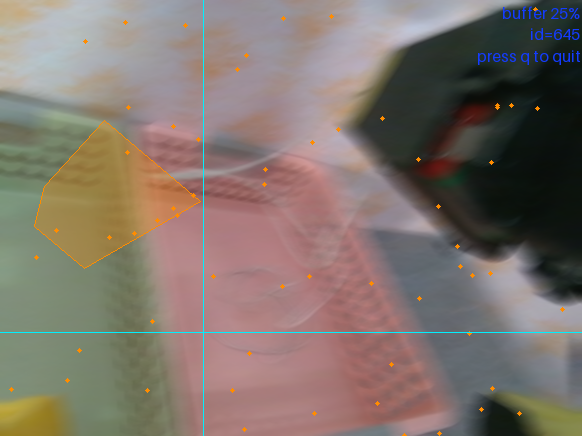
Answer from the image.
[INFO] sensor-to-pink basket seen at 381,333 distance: 38 cm.
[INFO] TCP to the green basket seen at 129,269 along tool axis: 20 cm.
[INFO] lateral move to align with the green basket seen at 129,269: Left 10 cm.
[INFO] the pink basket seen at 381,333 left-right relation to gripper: Right.
